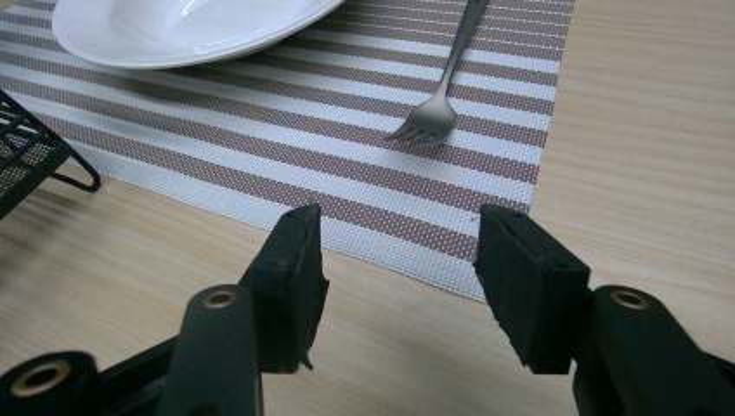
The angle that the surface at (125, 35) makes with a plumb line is 51 degrees.
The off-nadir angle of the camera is 35 degrees.
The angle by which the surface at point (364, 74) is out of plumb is 90 degrees.
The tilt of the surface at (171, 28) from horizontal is 4 degrees.
